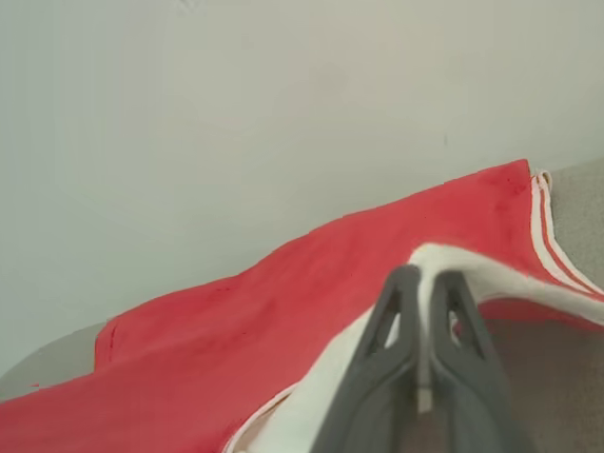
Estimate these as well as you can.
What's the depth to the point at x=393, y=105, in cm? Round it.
~53 cm.
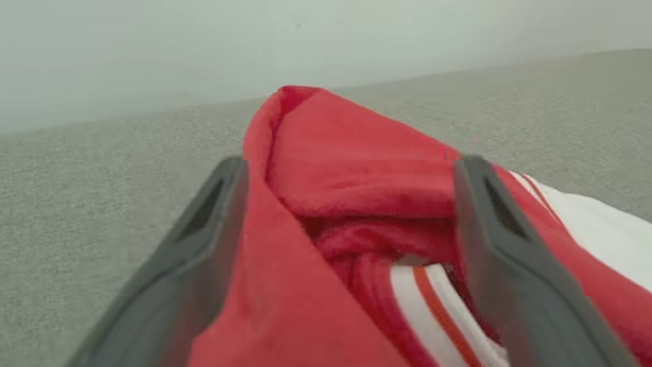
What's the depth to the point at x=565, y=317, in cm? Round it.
~7 cm.
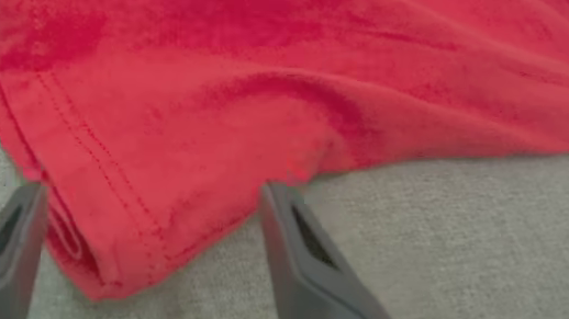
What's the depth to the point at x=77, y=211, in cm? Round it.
~12 cm.
